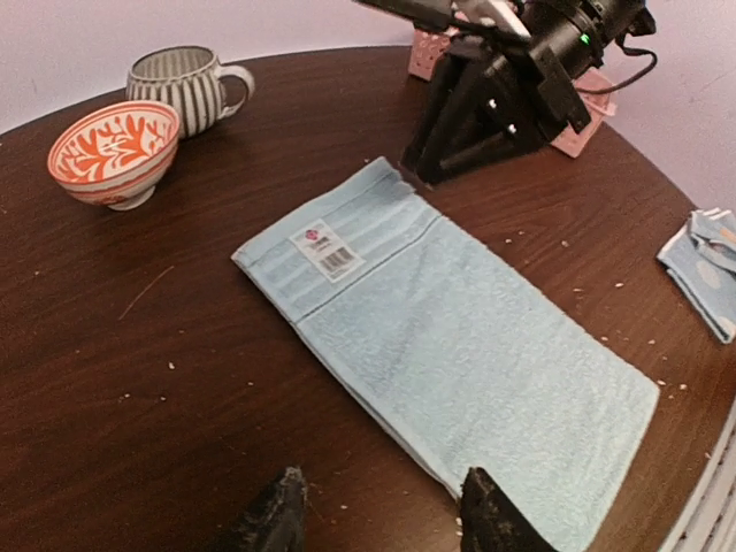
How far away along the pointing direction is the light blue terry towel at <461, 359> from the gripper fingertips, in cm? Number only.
14.5

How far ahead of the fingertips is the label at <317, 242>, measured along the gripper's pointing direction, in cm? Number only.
19.6

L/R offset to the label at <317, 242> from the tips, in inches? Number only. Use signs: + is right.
-1.8

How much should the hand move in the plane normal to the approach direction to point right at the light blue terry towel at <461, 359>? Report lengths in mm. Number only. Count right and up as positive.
[53, -59]

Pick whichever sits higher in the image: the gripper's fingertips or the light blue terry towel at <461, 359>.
the light blue terry towel at <461, 359>

